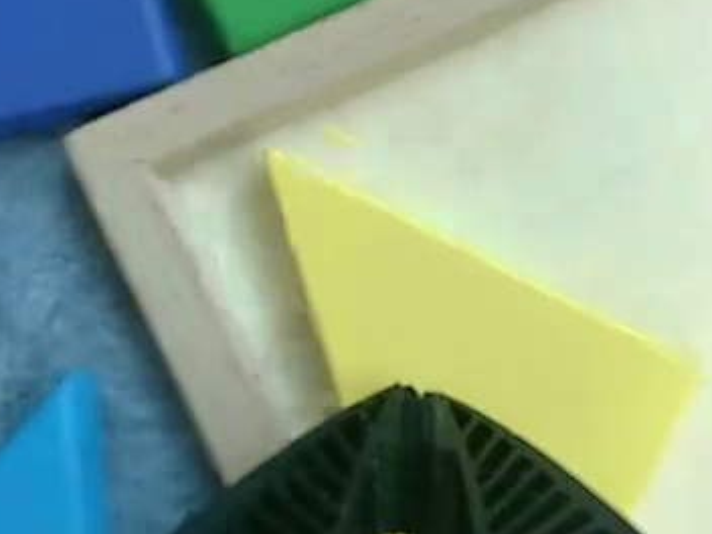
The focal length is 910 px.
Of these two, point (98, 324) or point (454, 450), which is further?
point (98, 324)

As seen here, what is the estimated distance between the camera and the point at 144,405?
12.7 centimetres

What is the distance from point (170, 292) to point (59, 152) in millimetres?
25

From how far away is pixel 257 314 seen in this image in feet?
0.41

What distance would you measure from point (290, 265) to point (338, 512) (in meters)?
0.04

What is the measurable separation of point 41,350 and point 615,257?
7.7 centimetres

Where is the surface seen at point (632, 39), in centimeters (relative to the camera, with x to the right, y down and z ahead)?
(3.7, -3.1, 11.9)

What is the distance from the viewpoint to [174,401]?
0.13 meters

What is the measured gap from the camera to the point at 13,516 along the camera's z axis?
118 millimetres

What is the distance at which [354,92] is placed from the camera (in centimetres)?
12.3

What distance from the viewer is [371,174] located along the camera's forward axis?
4.86 inches

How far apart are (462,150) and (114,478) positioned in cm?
6.3

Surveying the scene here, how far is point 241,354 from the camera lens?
122 millimetres

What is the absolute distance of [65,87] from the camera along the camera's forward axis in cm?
12.2

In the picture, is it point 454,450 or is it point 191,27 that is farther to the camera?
point 191,27

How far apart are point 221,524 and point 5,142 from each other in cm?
6.3

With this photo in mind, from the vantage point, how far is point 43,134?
12.9 cm

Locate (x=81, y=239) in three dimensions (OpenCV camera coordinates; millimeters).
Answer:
(-36, -4, 128)

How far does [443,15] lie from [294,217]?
3.3cm

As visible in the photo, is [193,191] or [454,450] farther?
[193,191]

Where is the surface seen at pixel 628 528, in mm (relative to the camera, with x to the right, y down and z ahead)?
(28, 27, 92)
